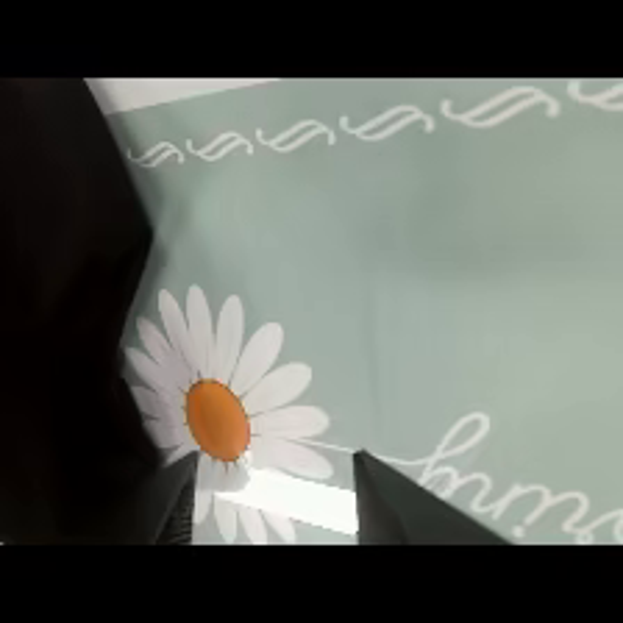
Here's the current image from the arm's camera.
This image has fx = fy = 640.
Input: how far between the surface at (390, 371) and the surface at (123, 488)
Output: ~0.163 metres
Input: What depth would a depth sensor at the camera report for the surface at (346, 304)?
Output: 0.232 metres from the camera.
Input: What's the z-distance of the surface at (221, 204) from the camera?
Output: 0.255 metres from the camera.
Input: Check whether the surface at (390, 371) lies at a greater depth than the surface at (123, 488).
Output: no
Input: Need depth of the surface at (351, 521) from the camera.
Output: The depth is 0.260 metres.
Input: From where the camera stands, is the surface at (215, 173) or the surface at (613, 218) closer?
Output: The surface at (613, 218) is closer.
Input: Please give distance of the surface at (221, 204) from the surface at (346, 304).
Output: That's roughly 0.067 metres.
